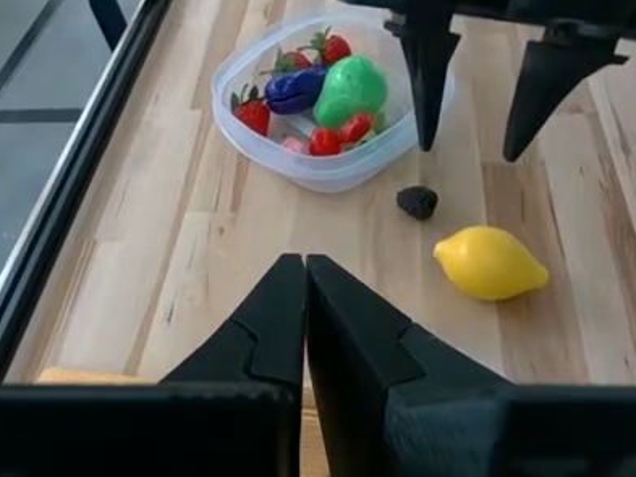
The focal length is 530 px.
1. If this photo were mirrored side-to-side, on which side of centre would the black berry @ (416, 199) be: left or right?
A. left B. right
A. left
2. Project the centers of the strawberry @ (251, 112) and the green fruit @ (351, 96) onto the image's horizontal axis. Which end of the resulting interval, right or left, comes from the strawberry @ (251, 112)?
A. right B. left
B. left
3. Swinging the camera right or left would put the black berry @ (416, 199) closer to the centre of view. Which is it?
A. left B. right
B. right
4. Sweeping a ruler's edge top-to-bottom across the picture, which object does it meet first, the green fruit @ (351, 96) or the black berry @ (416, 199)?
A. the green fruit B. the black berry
A. the green fruit
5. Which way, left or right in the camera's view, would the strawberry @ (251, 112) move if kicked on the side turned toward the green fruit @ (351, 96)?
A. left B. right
A. left
